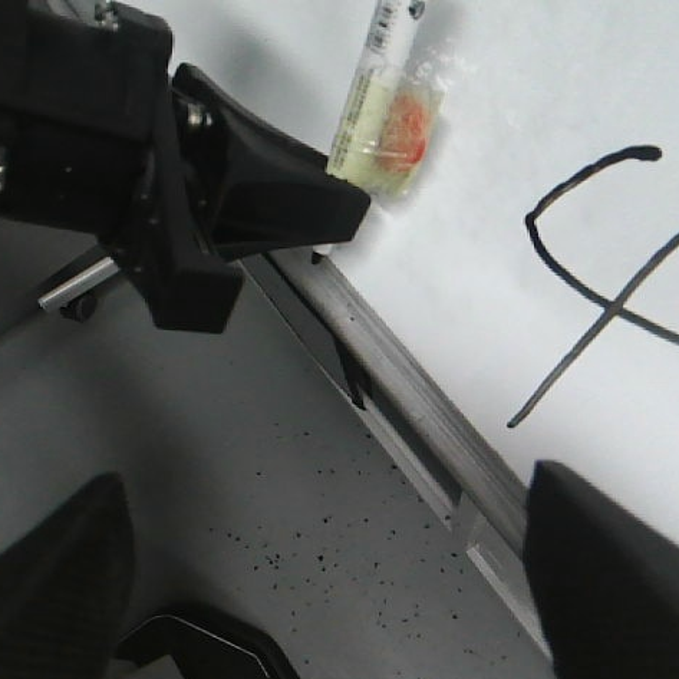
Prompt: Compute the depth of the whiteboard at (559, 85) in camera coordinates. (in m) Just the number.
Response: 0.237

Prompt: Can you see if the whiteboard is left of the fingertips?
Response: No.

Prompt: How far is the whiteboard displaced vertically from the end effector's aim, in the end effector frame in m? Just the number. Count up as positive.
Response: 0.064

